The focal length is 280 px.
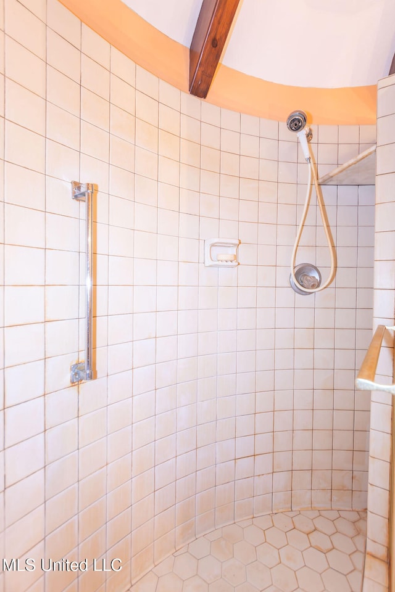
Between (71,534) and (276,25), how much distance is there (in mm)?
2525

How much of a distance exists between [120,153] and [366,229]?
1481mm

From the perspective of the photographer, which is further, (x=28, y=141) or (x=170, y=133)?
(x=170, y=133)

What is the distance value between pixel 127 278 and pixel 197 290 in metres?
0.42

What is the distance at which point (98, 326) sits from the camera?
117 centimetres

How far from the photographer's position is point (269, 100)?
1.63 m

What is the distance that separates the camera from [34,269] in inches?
37.1

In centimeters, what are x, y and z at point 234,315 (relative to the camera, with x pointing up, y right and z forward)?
(-11, 22, 164)

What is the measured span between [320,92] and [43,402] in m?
2.17

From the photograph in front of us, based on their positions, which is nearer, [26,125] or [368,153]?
[26,125]

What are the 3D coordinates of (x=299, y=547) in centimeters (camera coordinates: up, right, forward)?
(-135, 55, 150)

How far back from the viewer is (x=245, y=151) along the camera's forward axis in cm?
160

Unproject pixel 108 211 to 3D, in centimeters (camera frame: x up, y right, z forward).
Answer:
(36, -37, 118)

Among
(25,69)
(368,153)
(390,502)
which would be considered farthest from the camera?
(368,153)

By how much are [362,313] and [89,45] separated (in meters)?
1.91

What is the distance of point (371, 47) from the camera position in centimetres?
157

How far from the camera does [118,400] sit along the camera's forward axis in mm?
1246

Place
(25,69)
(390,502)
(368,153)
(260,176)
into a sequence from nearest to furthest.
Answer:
(25,69) → (390,502) → (368,153) → (260,176)

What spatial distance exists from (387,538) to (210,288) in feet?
4.13

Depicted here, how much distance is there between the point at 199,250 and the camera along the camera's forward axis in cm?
152

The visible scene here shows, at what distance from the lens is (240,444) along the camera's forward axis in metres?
1.68

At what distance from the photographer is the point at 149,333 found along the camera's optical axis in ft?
4.48

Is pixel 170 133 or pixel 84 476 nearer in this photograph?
pixel 84 476
